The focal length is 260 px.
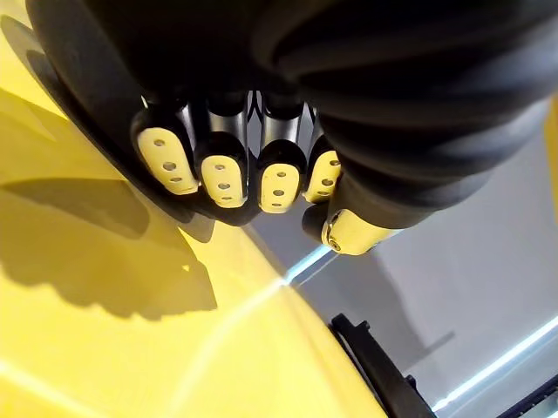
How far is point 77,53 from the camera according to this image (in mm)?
104

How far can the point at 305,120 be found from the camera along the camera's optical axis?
4.15 inches

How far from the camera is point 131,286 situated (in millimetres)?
84

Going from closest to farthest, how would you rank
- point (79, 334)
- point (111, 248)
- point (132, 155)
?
point (79, 334), point (111, 248), point (132, 155)

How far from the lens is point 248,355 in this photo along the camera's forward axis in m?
0.12

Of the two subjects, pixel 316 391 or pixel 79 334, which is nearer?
pixel 79 334

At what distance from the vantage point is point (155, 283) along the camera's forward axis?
9.7 cm

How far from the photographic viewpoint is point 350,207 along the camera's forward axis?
0.09m

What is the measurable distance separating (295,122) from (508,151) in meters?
0.06

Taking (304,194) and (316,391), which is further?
(316,391)

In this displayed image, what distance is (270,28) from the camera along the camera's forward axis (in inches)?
2.04

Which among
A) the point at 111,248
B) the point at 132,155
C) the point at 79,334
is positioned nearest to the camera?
the point at 79,334

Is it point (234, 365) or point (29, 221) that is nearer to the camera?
point (29, 221)

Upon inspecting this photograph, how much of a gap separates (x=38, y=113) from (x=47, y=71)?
45 millimetres

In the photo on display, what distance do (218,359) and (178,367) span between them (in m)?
0.02

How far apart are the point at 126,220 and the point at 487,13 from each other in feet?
0.39

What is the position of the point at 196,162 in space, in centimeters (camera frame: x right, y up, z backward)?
(-3.3, 2.0, -9.8)

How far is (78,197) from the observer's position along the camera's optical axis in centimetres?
8.9

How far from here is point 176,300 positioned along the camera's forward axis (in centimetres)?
10.2

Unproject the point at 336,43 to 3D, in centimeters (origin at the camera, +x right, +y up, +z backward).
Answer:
(0.9, 3.1, -4.7)

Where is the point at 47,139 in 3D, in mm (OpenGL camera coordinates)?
(-85, 28, -95)

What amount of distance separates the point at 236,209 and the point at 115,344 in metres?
0.09

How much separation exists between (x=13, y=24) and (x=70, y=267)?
0.17 m
